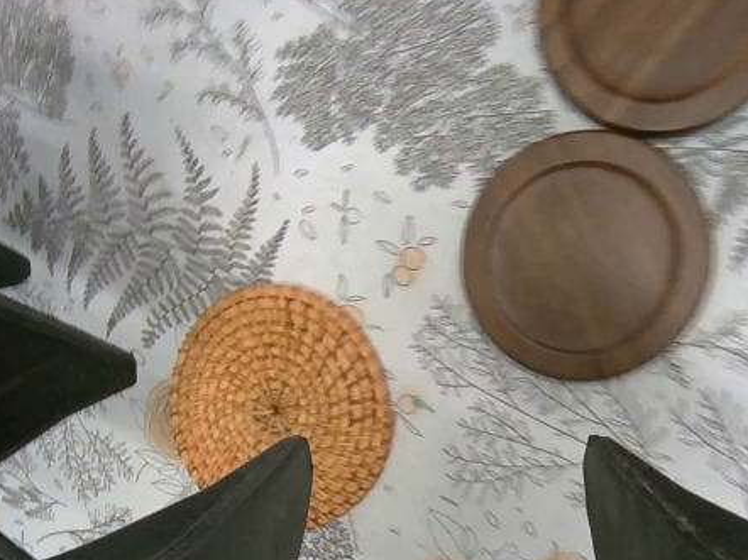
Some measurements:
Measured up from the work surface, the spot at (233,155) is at 0 cm.
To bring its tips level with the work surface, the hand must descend 11 cm.
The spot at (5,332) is 11 cm above the work surface.
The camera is 25 cm above the work surface.
